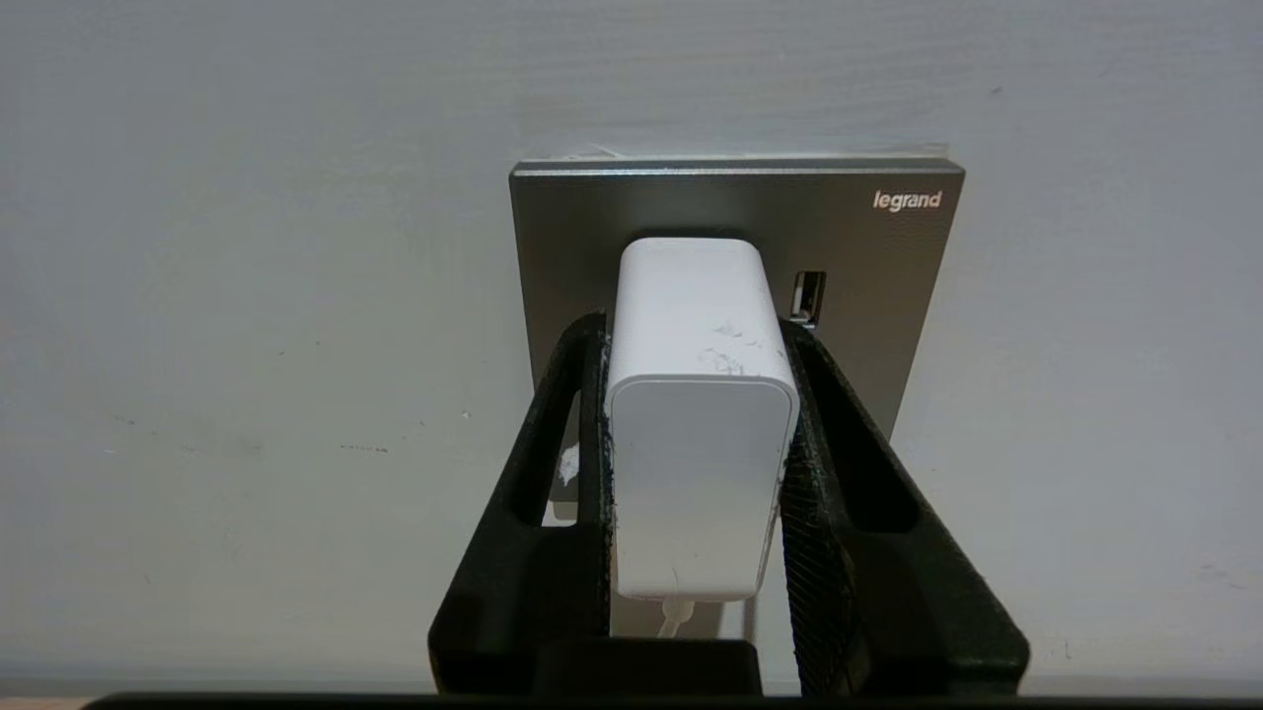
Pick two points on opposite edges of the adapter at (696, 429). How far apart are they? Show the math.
Real span: about 2.9 cm
Opposite edges: (609, 429), (794, 429)
Apparent span = 794 - 609 = 185 px
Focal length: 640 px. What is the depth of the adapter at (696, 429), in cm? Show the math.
Depth = focal length * real span / apparent span = 640 * 2.9 / 185 = 10.0 cm
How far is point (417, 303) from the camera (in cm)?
15.7
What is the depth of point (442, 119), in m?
0.135
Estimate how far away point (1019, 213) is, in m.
0.145
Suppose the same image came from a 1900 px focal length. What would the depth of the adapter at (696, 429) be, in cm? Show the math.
Depth = focal length * real span / apparent span = 1900 * 2.9 / 185 = 29.8 cm
